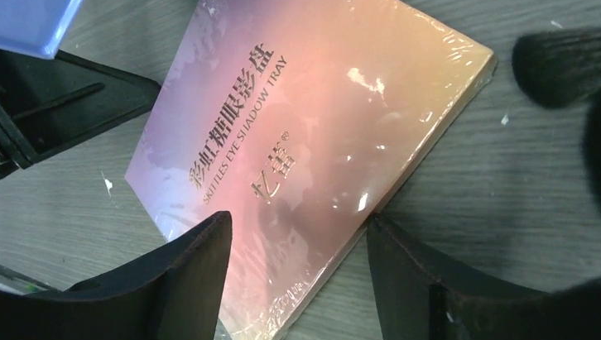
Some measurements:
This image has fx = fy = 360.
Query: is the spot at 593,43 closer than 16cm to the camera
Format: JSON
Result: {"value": true}
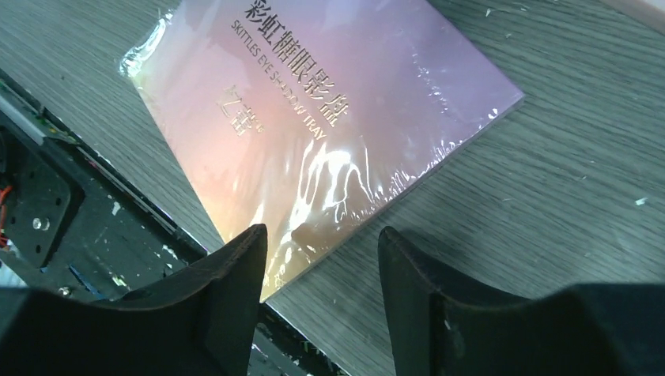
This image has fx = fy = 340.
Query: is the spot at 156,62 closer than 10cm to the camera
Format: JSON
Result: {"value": false}
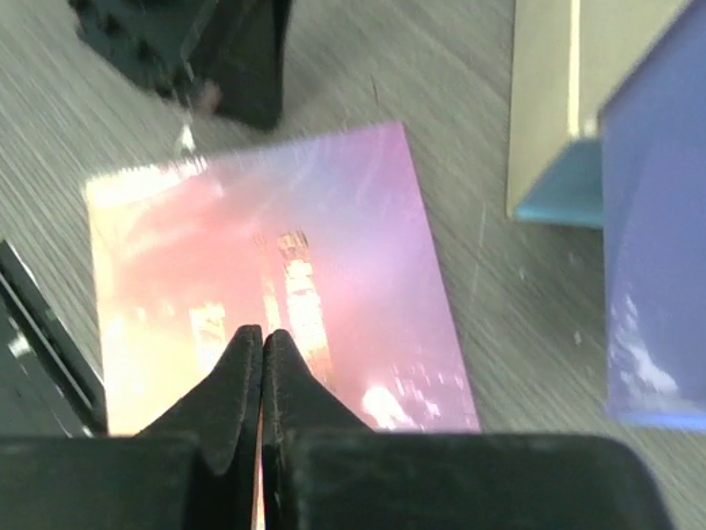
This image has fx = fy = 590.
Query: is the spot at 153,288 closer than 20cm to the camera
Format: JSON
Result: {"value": false}
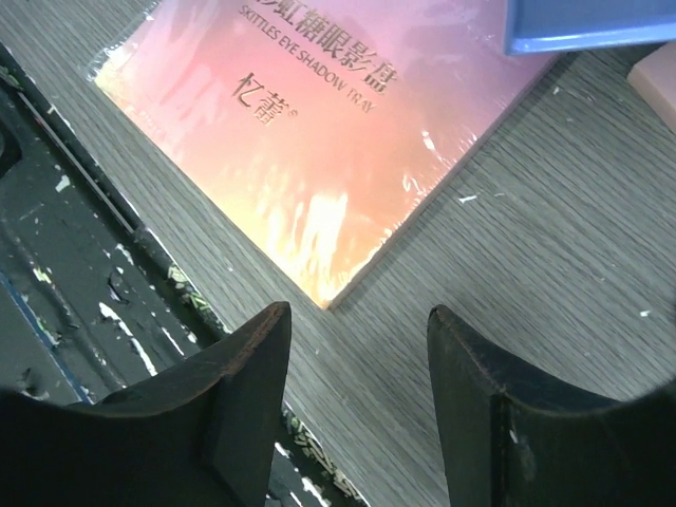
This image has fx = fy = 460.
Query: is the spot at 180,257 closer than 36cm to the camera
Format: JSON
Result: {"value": true}
